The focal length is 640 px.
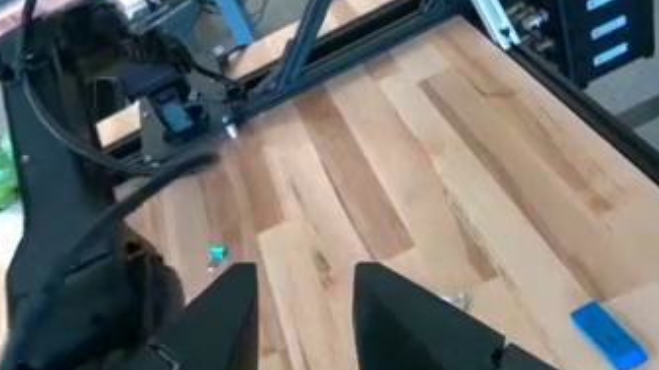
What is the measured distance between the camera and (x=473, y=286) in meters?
0.512

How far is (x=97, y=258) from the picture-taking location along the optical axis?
29.1 cm

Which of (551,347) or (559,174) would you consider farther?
(559,174)

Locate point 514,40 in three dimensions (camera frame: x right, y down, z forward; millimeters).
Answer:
(196, -156, 711)

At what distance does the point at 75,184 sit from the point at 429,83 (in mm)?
479

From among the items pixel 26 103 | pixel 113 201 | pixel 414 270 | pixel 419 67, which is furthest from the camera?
pixel 419 67

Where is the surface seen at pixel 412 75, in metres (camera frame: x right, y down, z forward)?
(0.092, -0.125, 0.742)

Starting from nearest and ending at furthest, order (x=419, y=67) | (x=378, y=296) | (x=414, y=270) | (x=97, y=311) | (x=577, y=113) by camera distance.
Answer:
(x=378, y=296) < (x=97, y=311) < (x=414, y=270) < (x=577, y=113) < (x=419, y=67)

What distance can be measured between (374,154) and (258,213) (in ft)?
0.443

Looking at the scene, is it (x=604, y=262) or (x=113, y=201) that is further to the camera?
(x=604, y=262)

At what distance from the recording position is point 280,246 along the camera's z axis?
0.618 metres

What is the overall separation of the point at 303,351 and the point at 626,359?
0.758 feet

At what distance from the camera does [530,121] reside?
621mm

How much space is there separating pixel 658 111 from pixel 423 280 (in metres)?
1.513

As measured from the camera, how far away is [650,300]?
0.456 metres

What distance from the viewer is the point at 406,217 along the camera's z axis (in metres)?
0.589

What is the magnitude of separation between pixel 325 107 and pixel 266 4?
92.16 inches

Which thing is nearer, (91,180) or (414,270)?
(91,180)

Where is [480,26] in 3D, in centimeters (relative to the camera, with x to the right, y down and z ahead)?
(17.4, -18.4, 76.5)

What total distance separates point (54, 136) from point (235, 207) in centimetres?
35.4

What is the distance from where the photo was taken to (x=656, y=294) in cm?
45.8

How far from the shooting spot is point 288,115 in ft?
2.550

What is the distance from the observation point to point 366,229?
1.953 ft
